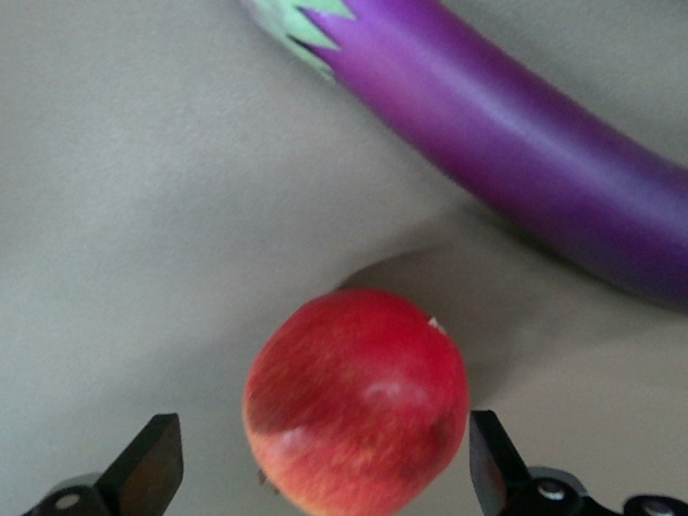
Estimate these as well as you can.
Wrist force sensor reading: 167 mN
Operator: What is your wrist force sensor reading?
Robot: My wrist force sensor reads 167 mN.
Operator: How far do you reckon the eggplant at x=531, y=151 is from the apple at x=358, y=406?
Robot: 8.6 cm
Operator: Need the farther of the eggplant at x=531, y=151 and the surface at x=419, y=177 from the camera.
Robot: the surface at x=419, y=177
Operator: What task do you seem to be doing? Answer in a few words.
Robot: Grasping a red fruit
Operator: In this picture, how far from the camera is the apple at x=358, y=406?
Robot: 14.3 cm
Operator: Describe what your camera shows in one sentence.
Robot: A round red fruit sits between two dark gripper fingers on a plain pale surface, with a long purple eggplant lying behind it.
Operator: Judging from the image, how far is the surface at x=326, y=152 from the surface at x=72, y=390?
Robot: 18.7 cm
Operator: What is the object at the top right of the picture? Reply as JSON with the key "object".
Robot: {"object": "eggplant"}
